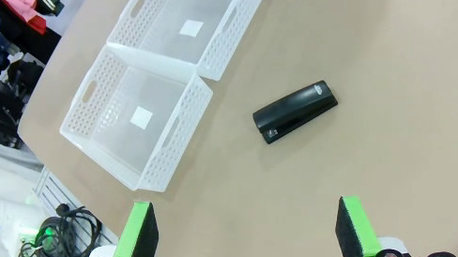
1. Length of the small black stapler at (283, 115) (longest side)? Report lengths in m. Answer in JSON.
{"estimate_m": 0.110}
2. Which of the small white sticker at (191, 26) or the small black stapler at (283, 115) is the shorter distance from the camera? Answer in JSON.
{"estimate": "small black stapler"}
